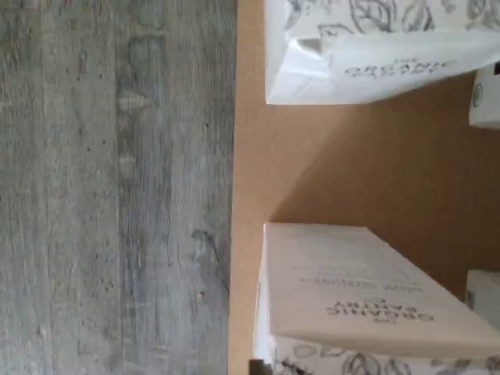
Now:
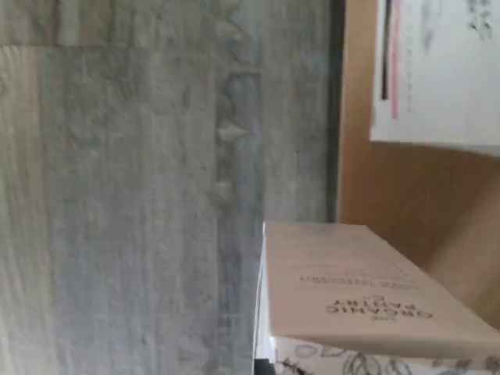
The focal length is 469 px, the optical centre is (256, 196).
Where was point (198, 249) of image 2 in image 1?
[97, 231]
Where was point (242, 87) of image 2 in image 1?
[144, 52]
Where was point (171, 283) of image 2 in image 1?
[68, 268]
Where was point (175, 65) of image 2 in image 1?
[70, 27]
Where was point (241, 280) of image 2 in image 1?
[147, 265]
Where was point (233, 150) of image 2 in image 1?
[136, 122]
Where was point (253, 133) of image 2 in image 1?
[158, 103]
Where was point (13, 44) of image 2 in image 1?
out of view
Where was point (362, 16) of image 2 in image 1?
out of view
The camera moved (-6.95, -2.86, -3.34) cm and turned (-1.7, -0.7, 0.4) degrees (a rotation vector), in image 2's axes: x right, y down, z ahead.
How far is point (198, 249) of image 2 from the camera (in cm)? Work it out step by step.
Same point in image 1: (97, 231)
Lens distortion: small
Corrected for the turn = (97, 231) rotated by (1.7, 0.7, -0.4) degrees = (104, 218)
Disparity in x = 104 - 198 = -94 px
Pixels from centre = 104 - 256 = -152 px
Depth = (focal length · move right - pixels from centre · move ahead) / disparity = (469 · (-6.95) - (-152) · (-3.34)) / (-94) = (-3259.55 - 507.68) / (-94) = -3767.23 / (-94) = 40.1 cm
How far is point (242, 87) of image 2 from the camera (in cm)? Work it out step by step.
Same point in image 1: (144, 52)
Lens distortion: small
Corrected for the turn = (144, 52) rotated by (1.7, 0.7, -0.4) degrees = (148, 38)
Disparity in x = 148 - 242 = -94 px
Pixels from centre = 148 - 256 = -108 px
Depth = (focal length · move right - pixels from centre · move ahead) / disparity = (469 · (-6.95) - (-108) · (-3.34)) / (-94) = (-3259.55 - 360.72) / (-94) = -3620.27 / (-94) = 38.5 cm
